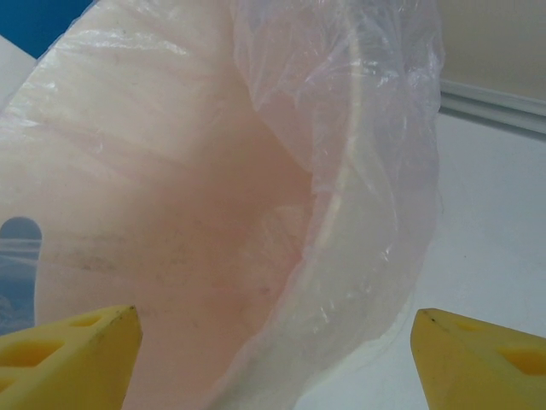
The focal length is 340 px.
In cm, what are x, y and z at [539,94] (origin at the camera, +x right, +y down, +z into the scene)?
(29.7, -12.2, 36.8)

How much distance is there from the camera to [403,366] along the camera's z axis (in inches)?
12.65

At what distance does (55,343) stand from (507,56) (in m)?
0.455

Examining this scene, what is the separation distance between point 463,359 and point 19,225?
0.297 m

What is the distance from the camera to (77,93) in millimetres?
259

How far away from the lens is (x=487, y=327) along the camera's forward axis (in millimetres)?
78

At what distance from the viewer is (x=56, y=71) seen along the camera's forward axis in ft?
0.814

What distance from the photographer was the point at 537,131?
350mm

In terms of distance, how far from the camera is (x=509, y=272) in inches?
12.15

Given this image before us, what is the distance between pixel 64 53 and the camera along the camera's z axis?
0.247 metres

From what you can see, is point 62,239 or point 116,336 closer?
point 116,336

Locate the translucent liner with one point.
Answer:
(375,102)

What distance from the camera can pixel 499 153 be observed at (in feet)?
1.150

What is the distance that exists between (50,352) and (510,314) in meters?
0.351

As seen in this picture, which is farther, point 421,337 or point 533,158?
point 533,158

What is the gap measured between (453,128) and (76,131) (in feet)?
1.263

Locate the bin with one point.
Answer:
[337,205]

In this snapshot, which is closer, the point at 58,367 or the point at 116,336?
the point at 58,367

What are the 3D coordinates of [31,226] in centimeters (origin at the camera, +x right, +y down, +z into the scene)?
(-18.6, 1.7, 25.7)
